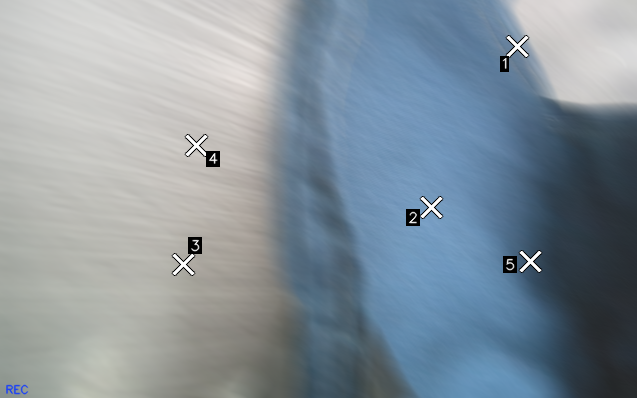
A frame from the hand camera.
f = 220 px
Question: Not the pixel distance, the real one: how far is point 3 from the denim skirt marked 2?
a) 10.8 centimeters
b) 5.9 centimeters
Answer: a

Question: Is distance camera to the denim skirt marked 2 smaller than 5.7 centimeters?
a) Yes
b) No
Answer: b

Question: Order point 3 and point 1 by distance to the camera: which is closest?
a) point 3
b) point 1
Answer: a

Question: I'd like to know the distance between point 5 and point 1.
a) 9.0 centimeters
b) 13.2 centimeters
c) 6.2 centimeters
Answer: b

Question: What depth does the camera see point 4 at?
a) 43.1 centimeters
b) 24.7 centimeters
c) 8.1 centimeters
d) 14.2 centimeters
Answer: c

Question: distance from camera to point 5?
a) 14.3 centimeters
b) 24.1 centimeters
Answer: a

